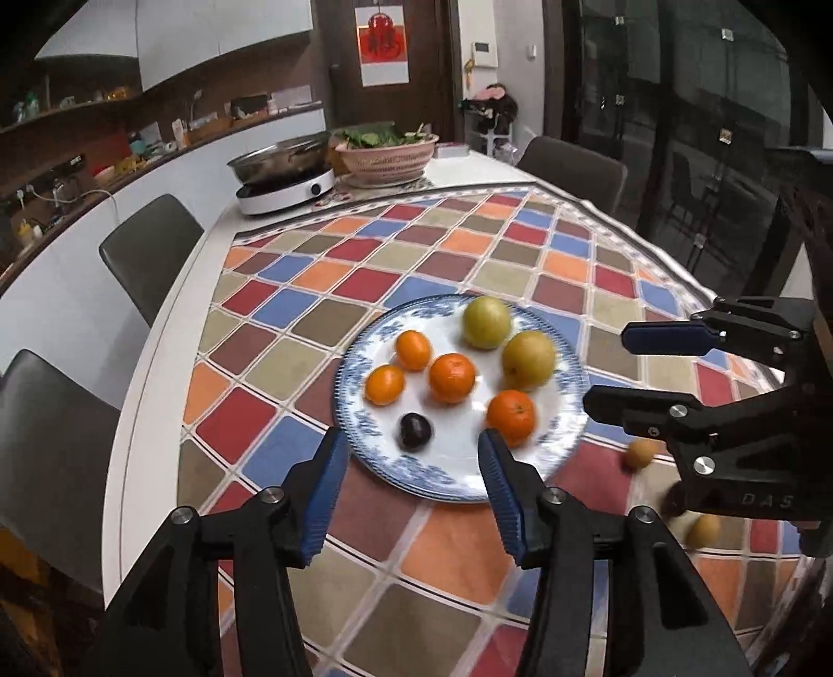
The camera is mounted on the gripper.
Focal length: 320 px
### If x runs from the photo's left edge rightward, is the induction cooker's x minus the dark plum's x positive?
No

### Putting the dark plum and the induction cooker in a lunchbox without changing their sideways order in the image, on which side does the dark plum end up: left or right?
Right

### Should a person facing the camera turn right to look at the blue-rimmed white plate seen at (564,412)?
No

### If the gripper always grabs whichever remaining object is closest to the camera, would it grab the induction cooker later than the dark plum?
Yes

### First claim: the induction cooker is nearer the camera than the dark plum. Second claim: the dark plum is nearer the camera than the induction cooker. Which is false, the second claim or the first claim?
The first claim

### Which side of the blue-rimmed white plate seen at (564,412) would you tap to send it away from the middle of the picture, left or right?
Left

